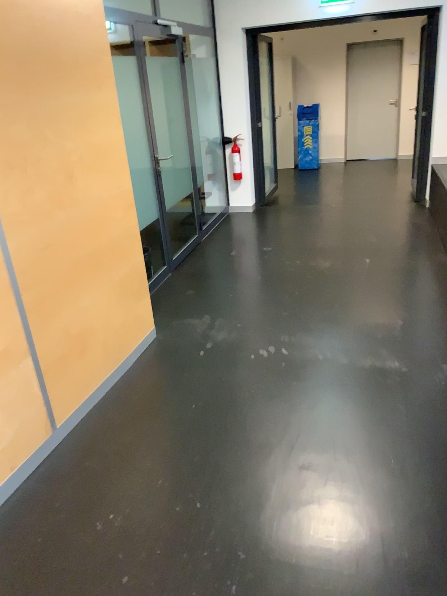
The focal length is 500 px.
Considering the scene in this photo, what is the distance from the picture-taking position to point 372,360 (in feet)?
9.32

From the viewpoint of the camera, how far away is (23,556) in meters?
1.69

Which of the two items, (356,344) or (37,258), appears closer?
(37,258)

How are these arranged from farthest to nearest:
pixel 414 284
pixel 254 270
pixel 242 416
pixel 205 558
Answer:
pixel 254 270
pixel 414 284
pixel 242 416
pixel 205 558

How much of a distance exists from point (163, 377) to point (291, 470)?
3.49 ft

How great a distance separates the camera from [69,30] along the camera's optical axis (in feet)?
7.66

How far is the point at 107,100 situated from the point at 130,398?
1.60 meters

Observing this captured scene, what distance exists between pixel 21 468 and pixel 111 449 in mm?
386

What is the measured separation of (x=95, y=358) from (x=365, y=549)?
63.4 inches

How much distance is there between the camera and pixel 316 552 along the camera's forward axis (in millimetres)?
1641

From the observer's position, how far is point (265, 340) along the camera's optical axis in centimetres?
319

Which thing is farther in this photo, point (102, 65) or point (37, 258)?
point (102, 65)

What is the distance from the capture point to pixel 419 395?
247cm

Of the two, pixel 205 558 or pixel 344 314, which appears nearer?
pixel 205 558

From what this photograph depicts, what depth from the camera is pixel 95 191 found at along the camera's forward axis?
2607mm

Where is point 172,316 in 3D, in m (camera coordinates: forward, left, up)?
(3.64, 0.37, -0.18)

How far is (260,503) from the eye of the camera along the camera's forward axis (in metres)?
1.87

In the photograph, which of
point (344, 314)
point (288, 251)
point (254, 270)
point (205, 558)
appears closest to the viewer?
point (205, 558)

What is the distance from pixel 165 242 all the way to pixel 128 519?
305 centimetres

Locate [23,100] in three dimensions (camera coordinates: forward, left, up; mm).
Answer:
(2025, 813, 781)

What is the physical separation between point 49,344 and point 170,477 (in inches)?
31.4

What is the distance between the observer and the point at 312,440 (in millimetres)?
2209

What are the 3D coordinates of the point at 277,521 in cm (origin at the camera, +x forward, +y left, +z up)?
(177, -20, -82)
